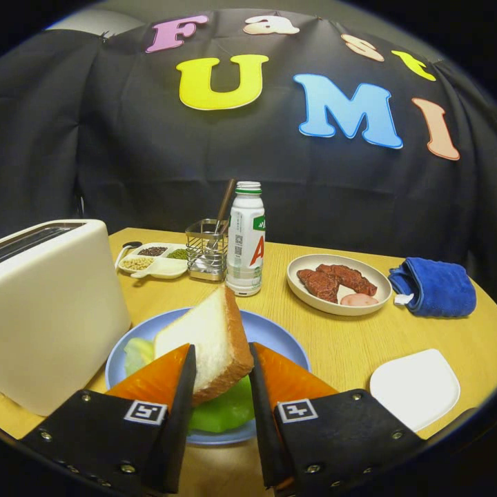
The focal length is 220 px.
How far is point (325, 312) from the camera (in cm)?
31.5
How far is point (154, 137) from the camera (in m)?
0.61
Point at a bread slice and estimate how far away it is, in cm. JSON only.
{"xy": [232, 359], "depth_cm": 9.9}
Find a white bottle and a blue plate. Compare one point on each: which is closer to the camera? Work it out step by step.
White bottle: at (247, 226), depth ~ 32.0 cm
Blue plate: at (265, 332), depth ~ 23.9 cm
Depths: 23.9 < 32.0
Closer: blue plate
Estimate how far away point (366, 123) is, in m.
0.46
